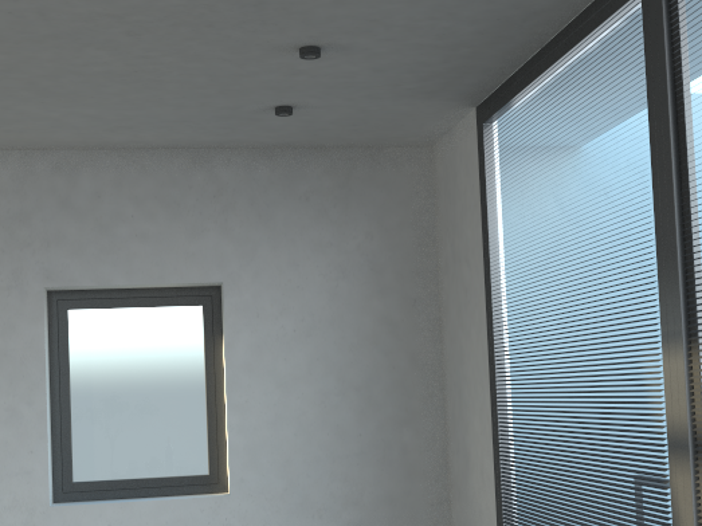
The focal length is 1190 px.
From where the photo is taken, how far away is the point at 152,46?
441cm

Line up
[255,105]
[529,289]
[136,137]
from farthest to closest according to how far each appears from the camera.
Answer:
1. [136,137]
2. [255,105]
3. [529,289]

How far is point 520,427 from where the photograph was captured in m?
5.00

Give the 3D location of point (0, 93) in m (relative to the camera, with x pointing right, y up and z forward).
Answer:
(-1.45, 0.70, 4.98)

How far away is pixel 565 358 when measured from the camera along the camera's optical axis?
4.46 meters

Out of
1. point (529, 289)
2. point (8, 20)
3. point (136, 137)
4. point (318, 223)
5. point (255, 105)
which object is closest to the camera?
point (8, 20)

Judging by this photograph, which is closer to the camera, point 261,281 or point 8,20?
point 8,20

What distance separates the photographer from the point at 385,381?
6267 mm

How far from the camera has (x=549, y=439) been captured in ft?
15.2

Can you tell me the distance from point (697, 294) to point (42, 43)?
246cm

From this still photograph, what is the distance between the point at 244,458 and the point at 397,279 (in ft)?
4.06

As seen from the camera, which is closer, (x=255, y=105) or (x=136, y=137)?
(x=255, y=105)

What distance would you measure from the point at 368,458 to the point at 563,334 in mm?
2009

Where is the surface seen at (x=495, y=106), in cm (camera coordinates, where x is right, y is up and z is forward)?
(64, 68, 525)

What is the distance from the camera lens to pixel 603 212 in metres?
4.06

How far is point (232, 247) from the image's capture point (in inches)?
245

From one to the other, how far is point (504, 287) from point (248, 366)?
1.58 m

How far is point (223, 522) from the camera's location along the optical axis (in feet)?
19.8

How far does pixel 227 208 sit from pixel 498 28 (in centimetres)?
228

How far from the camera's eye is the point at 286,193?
629 centimetres

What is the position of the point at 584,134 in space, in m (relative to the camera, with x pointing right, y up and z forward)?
(0.83, 0.45, 4.23)

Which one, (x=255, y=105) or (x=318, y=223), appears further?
(x=318, y=223)

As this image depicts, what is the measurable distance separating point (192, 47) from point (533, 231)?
1.52 metres
